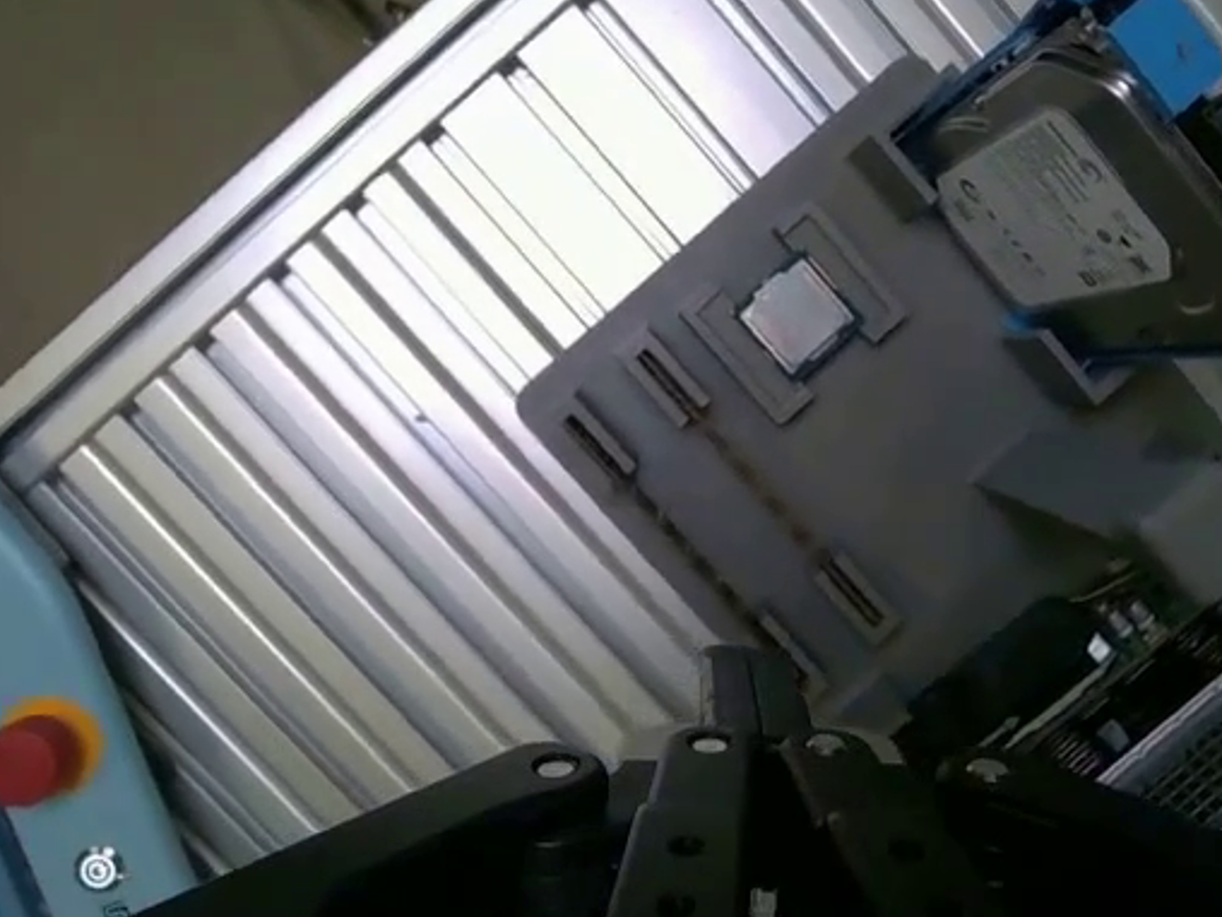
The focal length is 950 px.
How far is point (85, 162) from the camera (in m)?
1.10
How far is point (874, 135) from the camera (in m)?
0.33
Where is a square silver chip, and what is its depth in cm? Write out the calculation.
Pixel: (797, 311)
Edges: (766, 281), (829, 351)
Size in pixels = √((829 − 766)² + (351 − 281)²) = 94 px
True size ≈ 3.5 cm
Depth = focal length × true size / size in pixels = 950 × 3.5 / 94 = 35.4 cm
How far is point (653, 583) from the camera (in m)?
0.38
